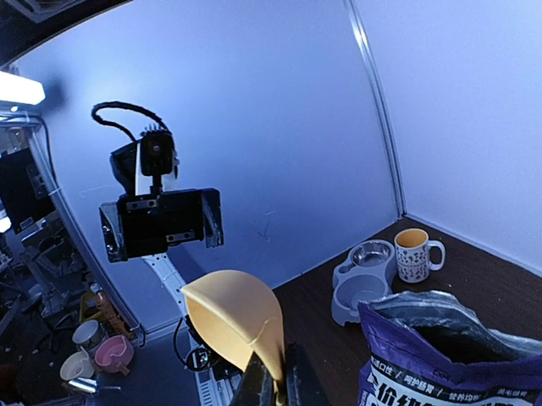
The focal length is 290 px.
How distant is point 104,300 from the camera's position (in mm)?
739

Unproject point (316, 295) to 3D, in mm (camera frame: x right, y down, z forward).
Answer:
(115, 264, 769)

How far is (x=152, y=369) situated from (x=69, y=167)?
59.2cm

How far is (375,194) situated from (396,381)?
2.611 feet

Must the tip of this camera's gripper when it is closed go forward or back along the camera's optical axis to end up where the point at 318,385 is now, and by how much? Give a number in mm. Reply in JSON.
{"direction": "back", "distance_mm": 27}

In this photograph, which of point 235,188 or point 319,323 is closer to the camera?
point 319,323

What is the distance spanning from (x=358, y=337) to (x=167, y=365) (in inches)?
19.93

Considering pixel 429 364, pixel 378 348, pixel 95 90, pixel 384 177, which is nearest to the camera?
pixel 429 364

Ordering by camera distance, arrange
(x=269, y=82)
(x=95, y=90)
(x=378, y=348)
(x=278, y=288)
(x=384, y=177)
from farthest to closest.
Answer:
(x=384, y=177), (x=278, y=288), (x=269, y=82), (x=95, y=90), (x=378, y=348)

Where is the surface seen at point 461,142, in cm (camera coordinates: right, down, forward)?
(50.5, -15.9, 65.4)

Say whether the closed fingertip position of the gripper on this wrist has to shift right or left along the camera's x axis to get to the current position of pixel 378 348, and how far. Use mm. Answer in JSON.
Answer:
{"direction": "right", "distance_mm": 113}

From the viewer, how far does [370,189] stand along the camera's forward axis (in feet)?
3.16

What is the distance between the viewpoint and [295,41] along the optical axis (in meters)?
0.75

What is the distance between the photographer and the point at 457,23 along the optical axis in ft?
1.63

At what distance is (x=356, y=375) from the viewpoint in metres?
0.49

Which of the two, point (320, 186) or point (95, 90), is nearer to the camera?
point (95, 90)

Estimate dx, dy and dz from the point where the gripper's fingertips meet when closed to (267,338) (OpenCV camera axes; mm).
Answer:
(-4, -14, -14)

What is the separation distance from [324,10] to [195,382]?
1108 mm

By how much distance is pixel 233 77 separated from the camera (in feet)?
2.37

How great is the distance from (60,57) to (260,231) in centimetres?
76.6

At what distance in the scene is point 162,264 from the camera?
0.62m

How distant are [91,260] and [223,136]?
1.696 feet

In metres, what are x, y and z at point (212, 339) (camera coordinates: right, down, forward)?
(-0.028, 0.061, 0.114)

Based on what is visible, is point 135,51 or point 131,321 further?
point 131,321

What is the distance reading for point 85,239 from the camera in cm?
67.5

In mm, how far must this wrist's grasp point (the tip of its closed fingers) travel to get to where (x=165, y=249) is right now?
257

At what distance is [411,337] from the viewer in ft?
0.78
